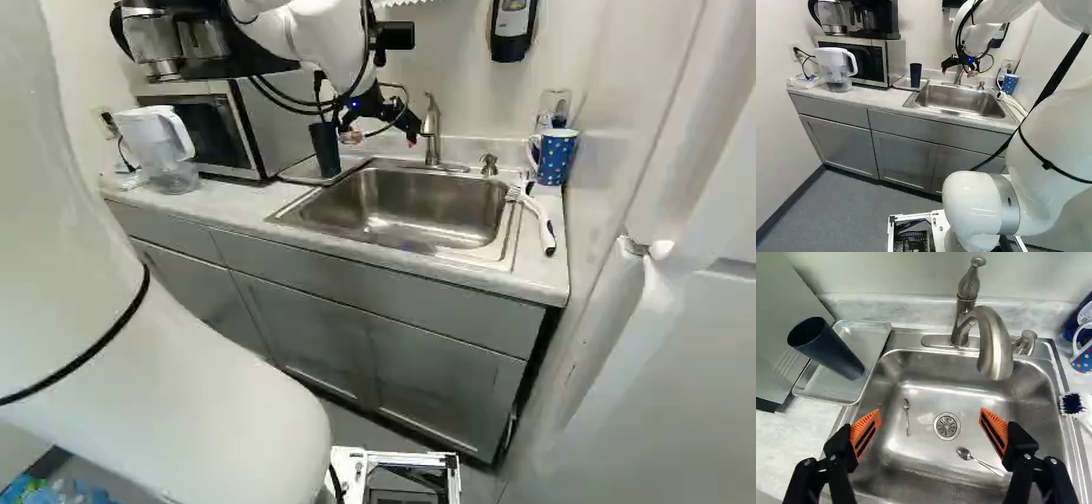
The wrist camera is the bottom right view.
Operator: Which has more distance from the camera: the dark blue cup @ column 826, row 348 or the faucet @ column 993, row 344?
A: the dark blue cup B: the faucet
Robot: A: the dark blue cup
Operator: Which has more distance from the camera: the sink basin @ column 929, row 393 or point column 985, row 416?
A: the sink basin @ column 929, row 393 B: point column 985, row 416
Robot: A: the sink basin @ column 929, row 393
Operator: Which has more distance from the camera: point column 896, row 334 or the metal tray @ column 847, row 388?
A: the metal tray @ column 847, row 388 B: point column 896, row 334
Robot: B: point column 896, row 334
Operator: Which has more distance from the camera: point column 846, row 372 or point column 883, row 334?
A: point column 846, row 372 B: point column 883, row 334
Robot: B: point column 883, row 334
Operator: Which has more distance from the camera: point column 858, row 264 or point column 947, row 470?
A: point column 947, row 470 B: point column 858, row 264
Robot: A: point column 947, row 470
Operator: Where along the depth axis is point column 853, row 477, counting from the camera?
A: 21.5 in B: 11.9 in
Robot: B: 11.9 in
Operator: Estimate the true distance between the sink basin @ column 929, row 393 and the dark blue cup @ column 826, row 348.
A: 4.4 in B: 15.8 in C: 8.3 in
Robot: B: 15.8 in
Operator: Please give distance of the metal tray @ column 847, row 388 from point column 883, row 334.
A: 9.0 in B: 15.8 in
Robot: A: 9.0 in
